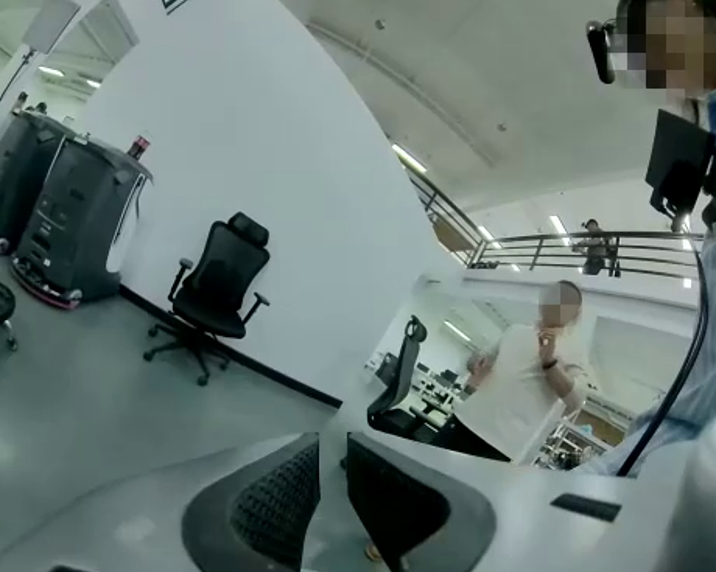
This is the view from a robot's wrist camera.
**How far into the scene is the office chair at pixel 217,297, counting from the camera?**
165.2 cm

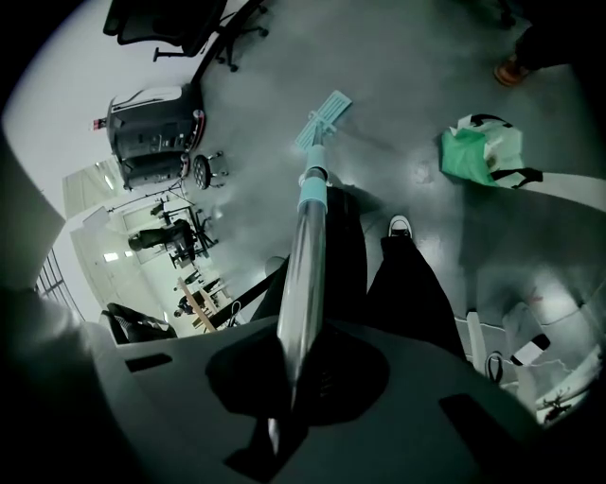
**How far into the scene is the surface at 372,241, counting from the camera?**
71.6 cm

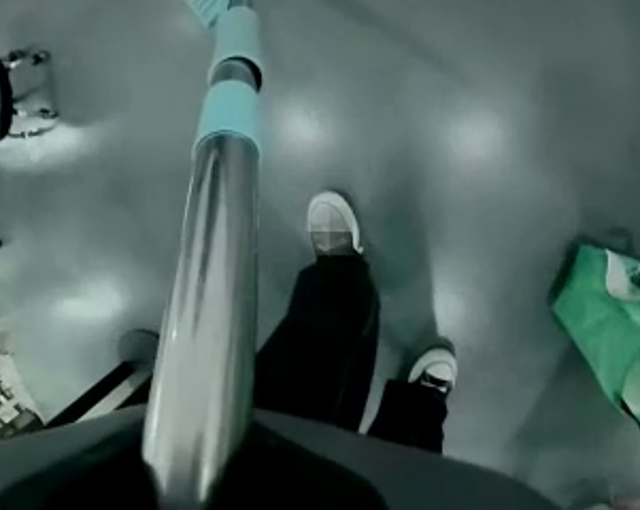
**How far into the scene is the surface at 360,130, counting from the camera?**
68.6 cm

